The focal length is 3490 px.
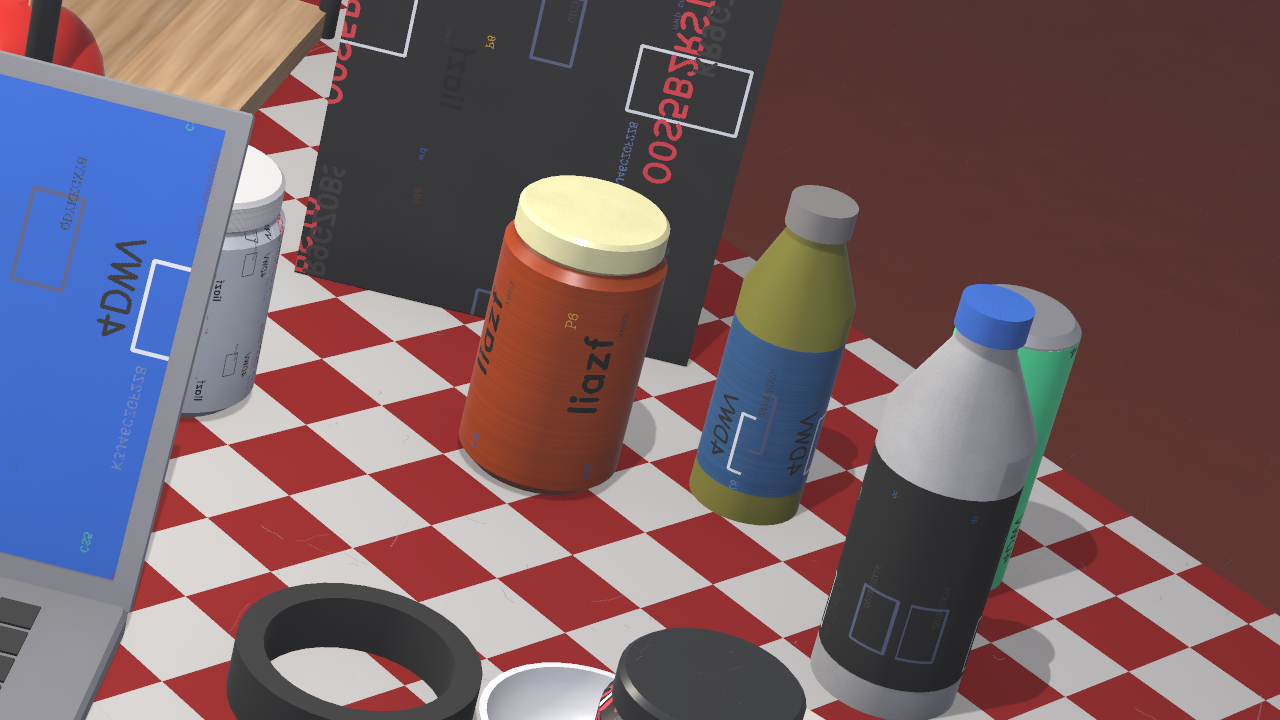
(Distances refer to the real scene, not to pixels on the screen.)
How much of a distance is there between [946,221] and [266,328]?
73.61 inches

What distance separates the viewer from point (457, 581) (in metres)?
1.465

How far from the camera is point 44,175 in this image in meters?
1.368

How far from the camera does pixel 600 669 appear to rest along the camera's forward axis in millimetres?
1431

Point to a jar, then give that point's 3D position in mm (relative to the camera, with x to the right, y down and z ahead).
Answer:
(565,335), at (-32, -11, 1497)

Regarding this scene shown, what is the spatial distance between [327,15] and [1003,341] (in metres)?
0.639

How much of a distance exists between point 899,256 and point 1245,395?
0.353 m

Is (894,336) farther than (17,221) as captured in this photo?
Yes

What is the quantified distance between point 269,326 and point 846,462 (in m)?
0.276

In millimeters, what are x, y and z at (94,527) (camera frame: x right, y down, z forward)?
(-214, 66, 1370)

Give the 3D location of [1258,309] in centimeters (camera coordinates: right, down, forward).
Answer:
(60.4, -4.9, 340.5)

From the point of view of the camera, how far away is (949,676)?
4.744ft

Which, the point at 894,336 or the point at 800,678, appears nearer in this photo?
the point at 800,678

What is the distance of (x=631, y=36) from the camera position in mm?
1599

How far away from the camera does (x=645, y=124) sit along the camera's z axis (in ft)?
5.310

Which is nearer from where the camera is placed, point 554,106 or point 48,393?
point 48,393

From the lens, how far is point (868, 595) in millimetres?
1427

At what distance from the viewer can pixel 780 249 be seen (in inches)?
59.63
